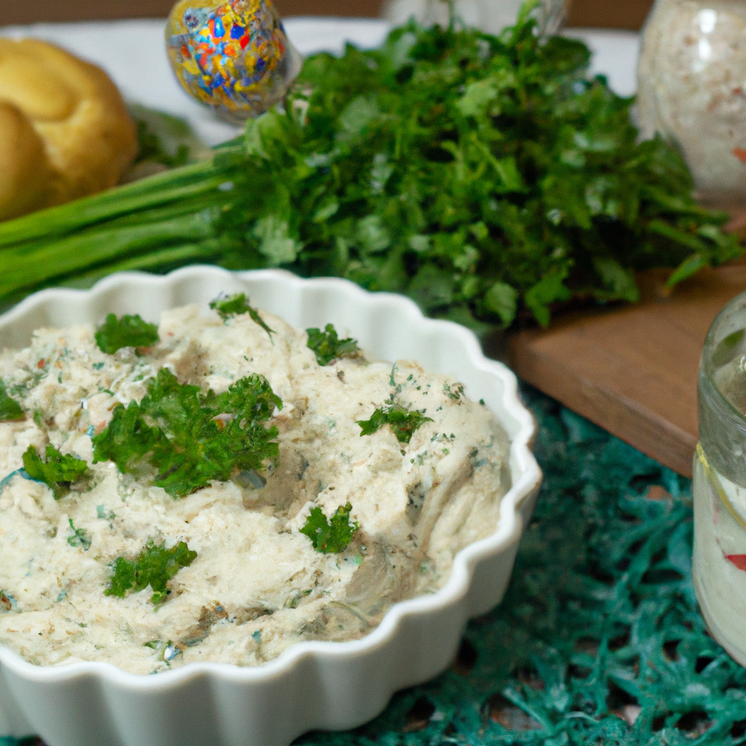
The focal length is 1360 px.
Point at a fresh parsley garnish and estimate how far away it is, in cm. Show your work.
Position in the image: (192, 432)
Edge pixels: (94, 445), (280, 408)
Size in pixels = sqrt((280 - 94)^2 + (445 - 408)^2) = 190 px
Real size ≈ 5.2 cm
Distance from the camera = focal length * real size / size in pixels = 1360 * 5.2 / 190 = 37.2 cm
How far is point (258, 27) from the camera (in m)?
0.440
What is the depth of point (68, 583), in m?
0.358
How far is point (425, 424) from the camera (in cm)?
38.6
